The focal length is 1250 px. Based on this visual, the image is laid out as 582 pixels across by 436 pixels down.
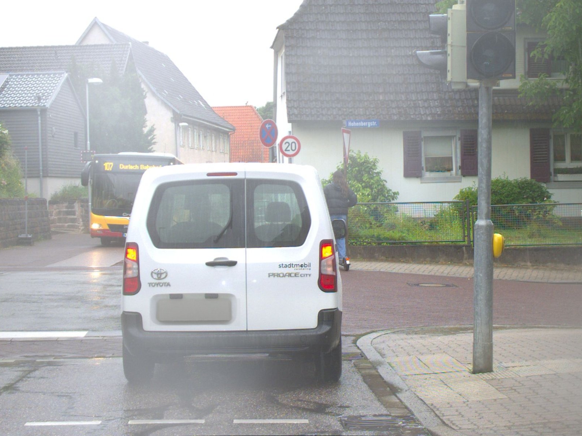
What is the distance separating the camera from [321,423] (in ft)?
28.7

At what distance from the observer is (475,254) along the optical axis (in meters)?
24.2

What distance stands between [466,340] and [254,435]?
5.25 meters

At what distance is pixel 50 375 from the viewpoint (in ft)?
35.9

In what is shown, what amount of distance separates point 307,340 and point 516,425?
208 cm

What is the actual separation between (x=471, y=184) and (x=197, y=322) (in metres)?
25.3

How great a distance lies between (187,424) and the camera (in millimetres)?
9475

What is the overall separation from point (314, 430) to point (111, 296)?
6.88 ft

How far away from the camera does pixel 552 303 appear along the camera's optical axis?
1804 cm

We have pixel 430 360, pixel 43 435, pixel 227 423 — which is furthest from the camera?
pixel 430 360

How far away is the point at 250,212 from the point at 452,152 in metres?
25.4

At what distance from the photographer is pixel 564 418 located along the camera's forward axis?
821cm

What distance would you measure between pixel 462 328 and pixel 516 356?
3.94 m

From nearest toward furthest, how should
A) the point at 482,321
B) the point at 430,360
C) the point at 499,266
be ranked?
the point at 430,360 → the point at 482,321 → the point at 499,266

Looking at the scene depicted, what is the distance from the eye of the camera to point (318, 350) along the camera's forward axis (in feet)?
31.3

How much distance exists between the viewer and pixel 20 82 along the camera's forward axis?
53145 mm

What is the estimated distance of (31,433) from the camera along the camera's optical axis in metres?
9.22

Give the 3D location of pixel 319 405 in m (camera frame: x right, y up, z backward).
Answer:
(0.21, -1.38, -9.24)

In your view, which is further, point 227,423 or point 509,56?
point 509,56

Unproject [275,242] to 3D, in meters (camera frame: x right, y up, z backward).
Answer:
(-0.12, -0.19, -9.67)

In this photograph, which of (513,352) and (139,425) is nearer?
(139,425)

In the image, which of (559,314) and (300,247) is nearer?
(300,247)

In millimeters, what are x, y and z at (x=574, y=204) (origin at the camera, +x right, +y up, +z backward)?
(7802, 362, -34369)
